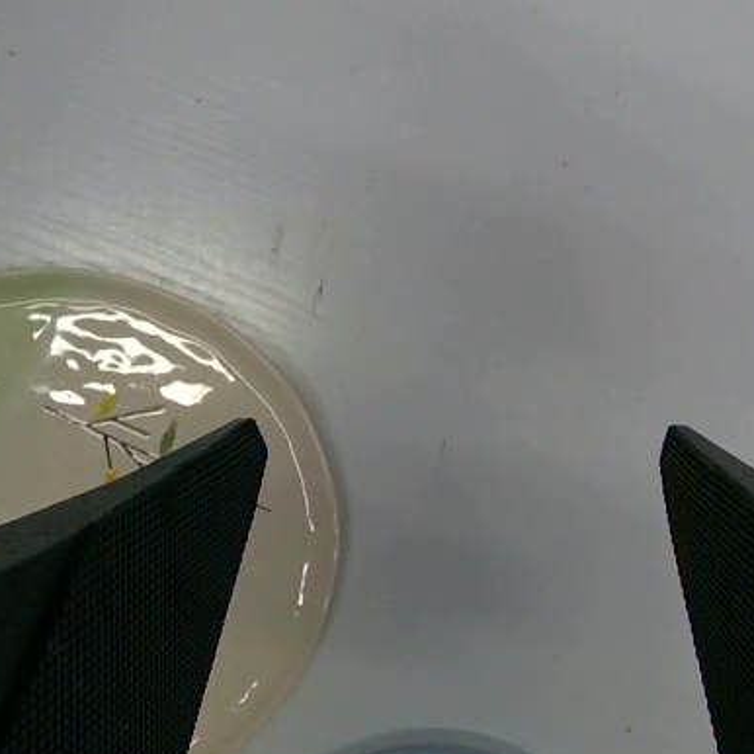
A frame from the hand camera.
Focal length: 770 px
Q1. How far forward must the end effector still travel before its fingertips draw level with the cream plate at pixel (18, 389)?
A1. 9.2 cm along the approach axis.

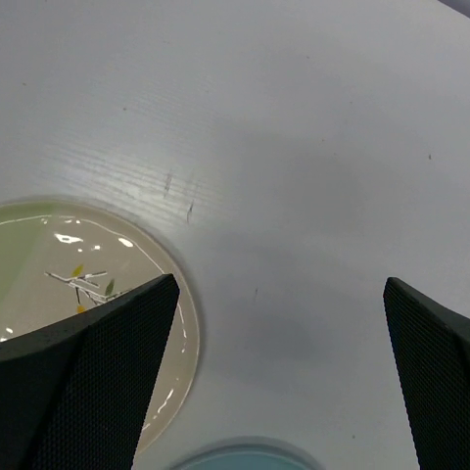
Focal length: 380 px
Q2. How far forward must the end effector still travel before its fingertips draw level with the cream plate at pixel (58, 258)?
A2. 8.7 cm along the approach axis.

